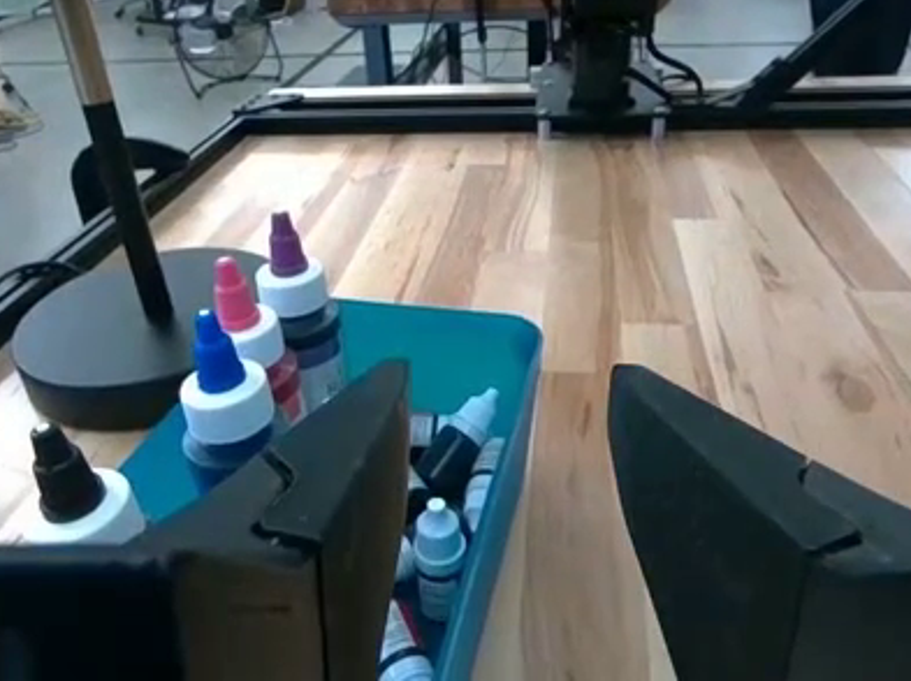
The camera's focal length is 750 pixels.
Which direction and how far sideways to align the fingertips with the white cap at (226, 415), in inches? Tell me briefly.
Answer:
3.2 in to the left, roughly.
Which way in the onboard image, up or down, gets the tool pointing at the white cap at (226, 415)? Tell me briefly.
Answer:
Down, in its own frame.
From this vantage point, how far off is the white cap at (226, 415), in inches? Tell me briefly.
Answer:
Looks like 9.0 in.
